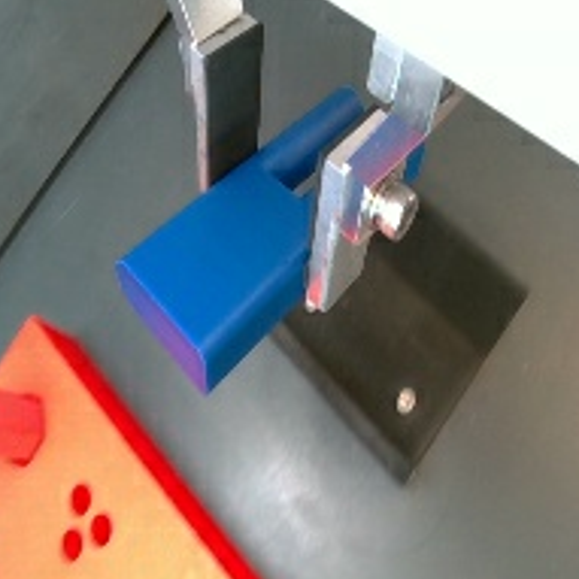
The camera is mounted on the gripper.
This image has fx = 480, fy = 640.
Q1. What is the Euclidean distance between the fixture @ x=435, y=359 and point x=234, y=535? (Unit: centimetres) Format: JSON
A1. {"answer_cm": 15.1}

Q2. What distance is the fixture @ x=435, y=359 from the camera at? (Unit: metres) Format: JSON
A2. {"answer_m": 0.298}

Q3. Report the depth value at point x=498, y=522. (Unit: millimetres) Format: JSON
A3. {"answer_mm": 278}

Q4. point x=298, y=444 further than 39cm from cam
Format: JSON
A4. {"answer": false}

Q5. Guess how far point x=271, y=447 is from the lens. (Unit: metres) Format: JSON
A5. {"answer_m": 0.310}

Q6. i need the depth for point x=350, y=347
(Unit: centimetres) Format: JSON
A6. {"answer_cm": 30.9}

